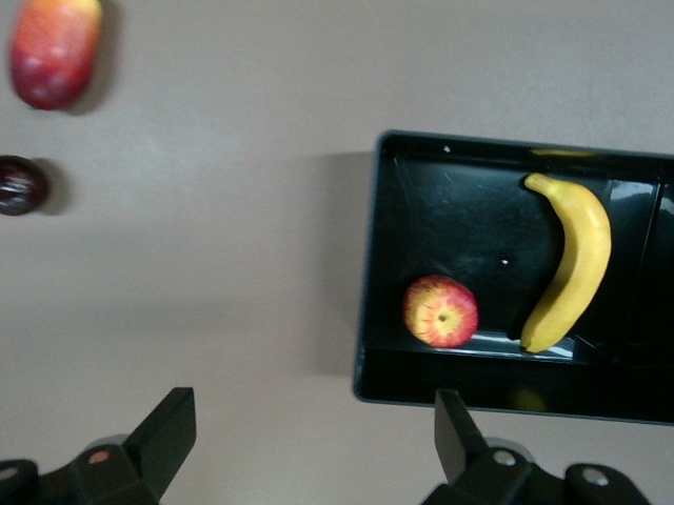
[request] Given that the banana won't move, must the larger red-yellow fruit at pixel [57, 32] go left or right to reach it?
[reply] right
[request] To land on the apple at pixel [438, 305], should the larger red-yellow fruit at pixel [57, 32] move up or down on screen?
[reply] down
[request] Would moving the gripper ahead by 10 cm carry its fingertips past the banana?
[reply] nope
